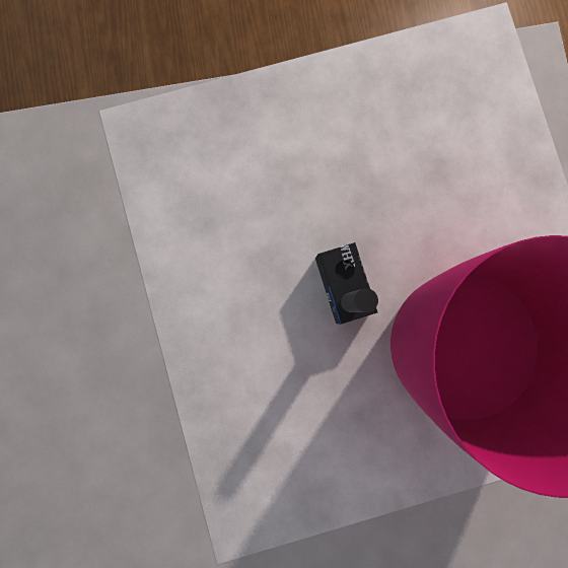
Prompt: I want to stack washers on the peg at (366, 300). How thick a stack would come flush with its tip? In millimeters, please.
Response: Roughly 70mm

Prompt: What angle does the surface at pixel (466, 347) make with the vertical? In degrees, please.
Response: Roughly 90°

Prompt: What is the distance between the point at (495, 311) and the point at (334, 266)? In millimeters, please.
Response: Roughly 172mm

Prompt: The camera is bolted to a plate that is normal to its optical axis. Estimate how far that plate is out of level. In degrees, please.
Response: Roughly 4°

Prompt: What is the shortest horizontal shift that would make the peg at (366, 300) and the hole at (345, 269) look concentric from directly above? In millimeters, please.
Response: Roughly 31mm

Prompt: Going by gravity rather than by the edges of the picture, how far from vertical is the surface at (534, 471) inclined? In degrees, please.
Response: Roughly 3°

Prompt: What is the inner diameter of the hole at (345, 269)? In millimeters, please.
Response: Roughly 19mm

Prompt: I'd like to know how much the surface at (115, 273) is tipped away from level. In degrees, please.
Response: Roughly 0°

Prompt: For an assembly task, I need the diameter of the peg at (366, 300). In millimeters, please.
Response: Roughly 19mm

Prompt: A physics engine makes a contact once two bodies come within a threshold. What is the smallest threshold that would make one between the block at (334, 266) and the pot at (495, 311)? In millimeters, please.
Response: Roughly 21mm

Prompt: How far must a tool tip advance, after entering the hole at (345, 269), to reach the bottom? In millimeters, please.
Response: Roughly 7mm

